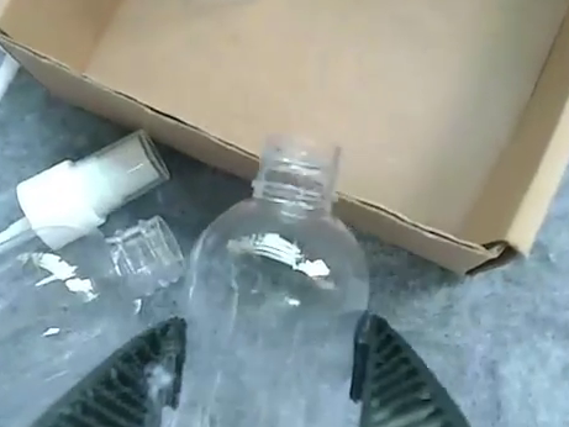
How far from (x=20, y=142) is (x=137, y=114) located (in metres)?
0.057

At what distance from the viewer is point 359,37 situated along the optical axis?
0.185 meters

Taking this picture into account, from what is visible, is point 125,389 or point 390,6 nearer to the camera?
point 125,389

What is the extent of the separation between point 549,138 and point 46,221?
5.28 inches

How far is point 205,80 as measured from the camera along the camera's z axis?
18.5cm

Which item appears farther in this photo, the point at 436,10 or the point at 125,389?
the point at 436,10

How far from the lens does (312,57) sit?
0.604 feet

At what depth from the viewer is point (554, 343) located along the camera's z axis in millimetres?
157

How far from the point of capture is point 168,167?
0.178 meters

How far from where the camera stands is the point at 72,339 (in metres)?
0.167

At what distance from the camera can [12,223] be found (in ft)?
0.589

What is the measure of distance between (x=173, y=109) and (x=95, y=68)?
3.2 centimetres

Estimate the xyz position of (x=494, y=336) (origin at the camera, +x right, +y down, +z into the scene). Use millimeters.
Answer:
(59, 35, 159)

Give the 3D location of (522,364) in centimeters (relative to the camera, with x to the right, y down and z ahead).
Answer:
(6.6, 4.2, 15.7)

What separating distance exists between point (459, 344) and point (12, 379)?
0.133 metres

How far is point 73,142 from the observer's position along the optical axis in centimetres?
18.5

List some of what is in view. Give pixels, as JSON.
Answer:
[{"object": "cardboard box", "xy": [226, 136]}]

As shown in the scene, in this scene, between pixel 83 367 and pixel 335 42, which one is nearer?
pixel 83 367
